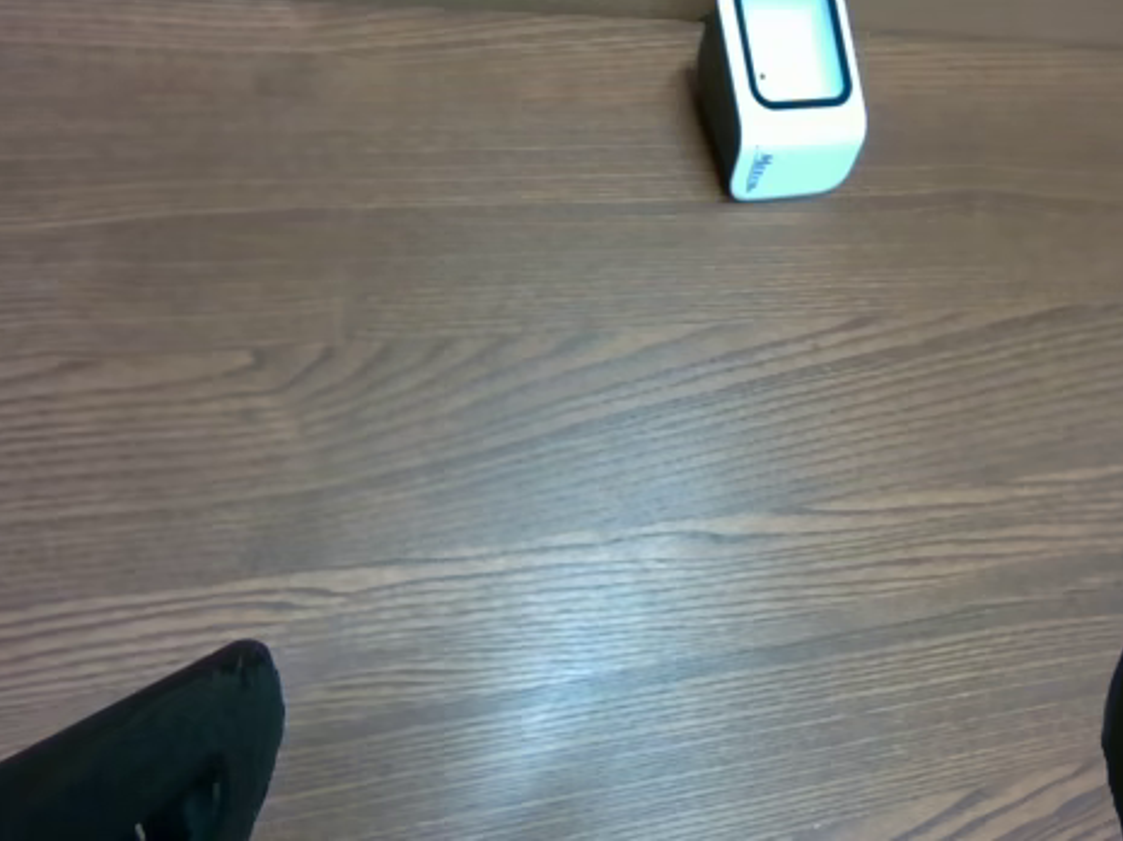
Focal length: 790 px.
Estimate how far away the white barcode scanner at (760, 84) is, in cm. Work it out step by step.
Physical size ≈ 10.3 cm
Opposite edges: (699, 95), (856, 69)
Apparent size = √((856 - 699)² + (95 - 69)²) = 159 px
Distance from the camera = focal length × physical size / apparent size = 790 × 10.3 / 159 = 51.2 cm
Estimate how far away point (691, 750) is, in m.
0.391
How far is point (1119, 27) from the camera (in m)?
0.670
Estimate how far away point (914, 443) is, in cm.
49.0
